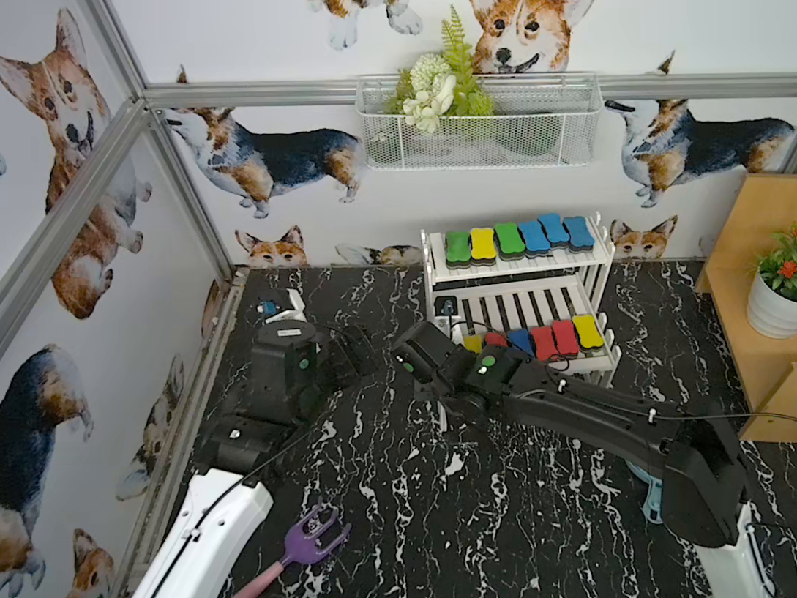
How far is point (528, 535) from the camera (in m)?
0.860
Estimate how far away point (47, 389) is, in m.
0.723
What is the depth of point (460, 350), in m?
0.667
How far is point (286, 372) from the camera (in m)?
0.538
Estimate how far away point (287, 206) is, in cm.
114.9
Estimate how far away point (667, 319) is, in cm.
114.5
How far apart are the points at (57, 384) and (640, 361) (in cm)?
95.8
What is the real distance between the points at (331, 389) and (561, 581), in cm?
46.5
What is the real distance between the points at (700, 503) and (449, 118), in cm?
64.2
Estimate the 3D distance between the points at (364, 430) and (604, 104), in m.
0.733
